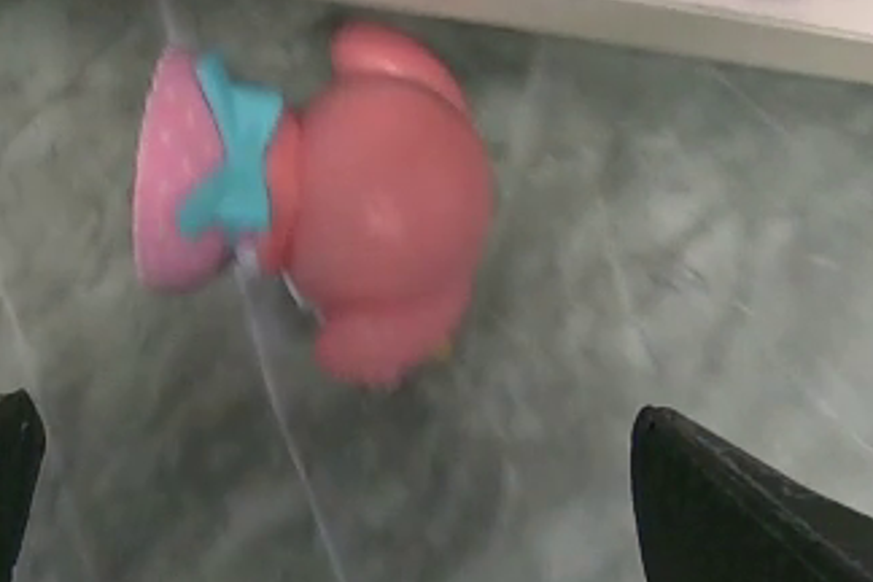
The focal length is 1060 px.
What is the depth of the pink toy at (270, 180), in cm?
16.7
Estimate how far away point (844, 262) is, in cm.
23.2
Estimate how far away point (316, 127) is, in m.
0.165
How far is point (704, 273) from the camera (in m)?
0.220
